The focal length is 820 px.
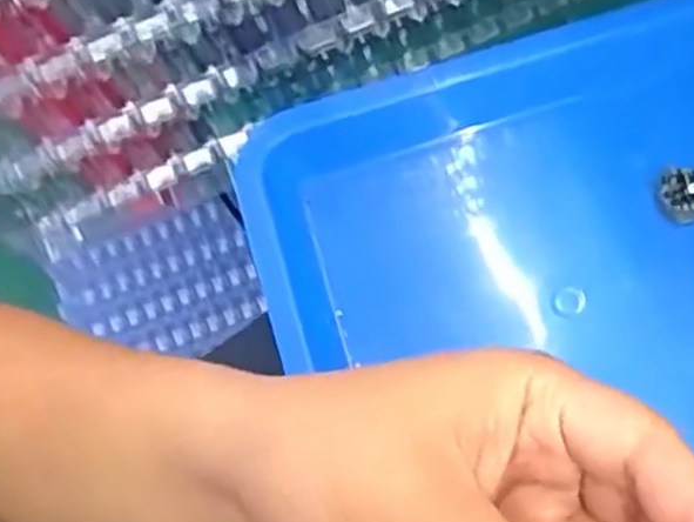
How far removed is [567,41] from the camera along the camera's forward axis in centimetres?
42.1

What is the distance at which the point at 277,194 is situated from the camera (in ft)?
1.494

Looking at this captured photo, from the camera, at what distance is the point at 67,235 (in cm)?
48.1

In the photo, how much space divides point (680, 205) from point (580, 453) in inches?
9.71

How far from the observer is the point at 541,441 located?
202mm

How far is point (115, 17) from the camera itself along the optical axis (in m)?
0.380

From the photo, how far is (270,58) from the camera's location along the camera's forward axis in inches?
16.61

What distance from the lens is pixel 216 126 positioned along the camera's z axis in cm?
44.5

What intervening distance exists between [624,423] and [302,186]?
0.953 ft

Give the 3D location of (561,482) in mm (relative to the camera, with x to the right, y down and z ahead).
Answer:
(57, 59, 210)

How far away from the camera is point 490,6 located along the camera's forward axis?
44.5 centimetres

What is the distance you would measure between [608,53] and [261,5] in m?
0.168

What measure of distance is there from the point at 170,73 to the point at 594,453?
29.2cm

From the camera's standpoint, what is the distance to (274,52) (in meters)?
0.421

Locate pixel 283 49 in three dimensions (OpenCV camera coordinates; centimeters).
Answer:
(-2.4, -9.7, 42.1)

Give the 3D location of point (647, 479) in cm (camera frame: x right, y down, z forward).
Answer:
(6.8, 5.0, 17.4)
